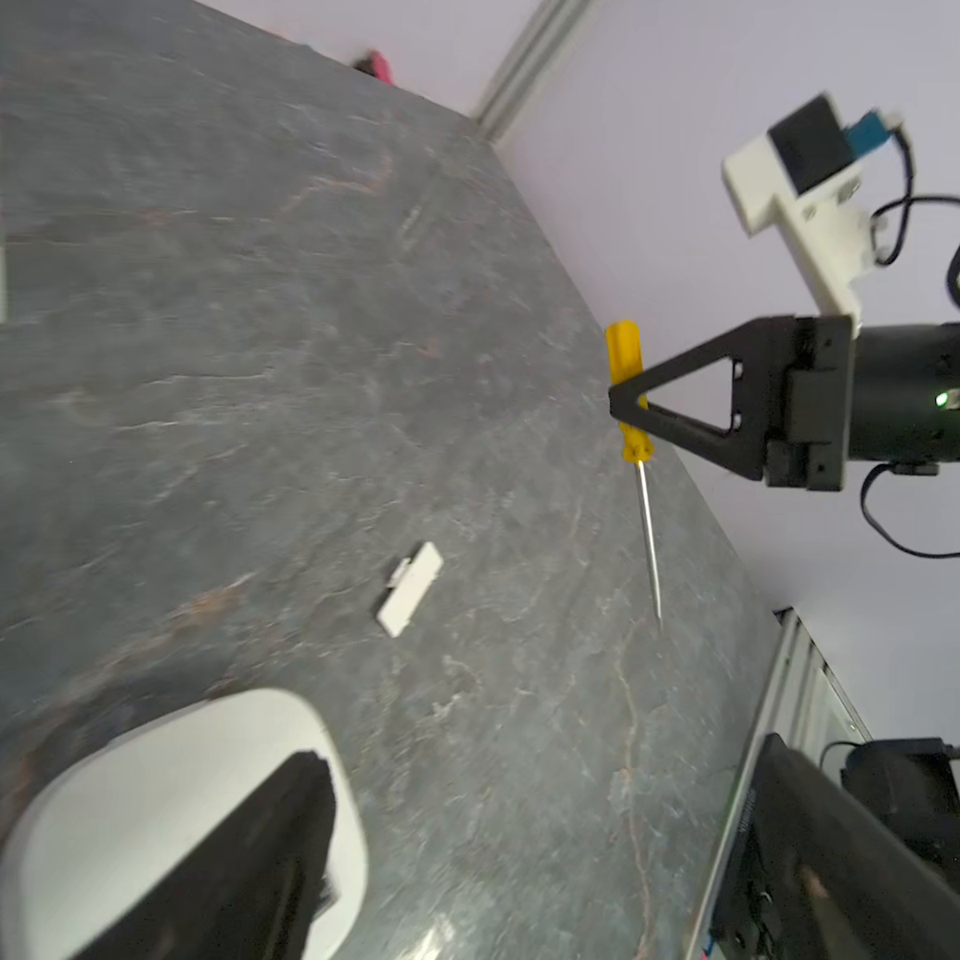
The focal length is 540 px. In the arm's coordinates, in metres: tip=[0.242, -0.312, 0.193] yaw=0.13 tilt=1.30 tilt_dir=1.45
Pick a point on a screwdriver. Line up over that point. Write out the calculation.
Screwdriver: at (622, 358)
Spot straight below the gripper: (214, 888)
Gap right in the picture ≈ 0.058 m
Gap up in the picture ≈ 0.173 m
Picture right, in the arm's axes = (cos(yaw), sin(yaw)) = (cos(0.13), sin(0.13)) = (0.992, 0.130)
Picture up, in the arm's axes = (-sin(yaw), cos(yaw)) = (-0.130, 0.992)
Move = gap right · picture right + gap up · picture up = 0.058 · (0.992, 0.130) + 0.173 · (-0.130, 0.992) = (0.035, 0.179) m
Goal = tip + move = (0.242, -0.312) + (0.035, 0.179) = (0.277, -0.133) m
Length of the move = √(0.035² + 0.179²) = 0.182 m
Lined up before moving (within 0.02 m)? 0.182 ≥ 0.02, so no
